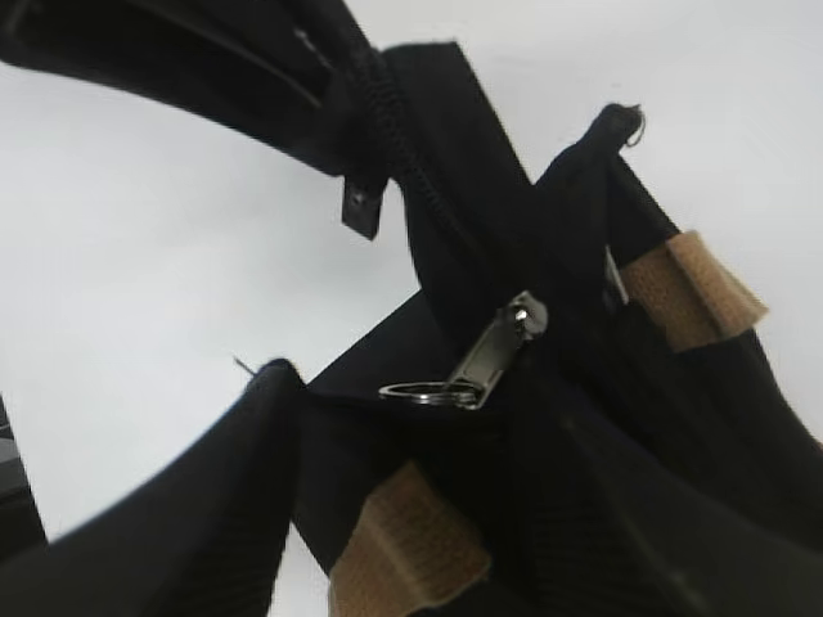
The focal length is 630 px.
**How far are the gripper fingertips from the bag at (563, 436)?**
roughly 3.8 centimeters

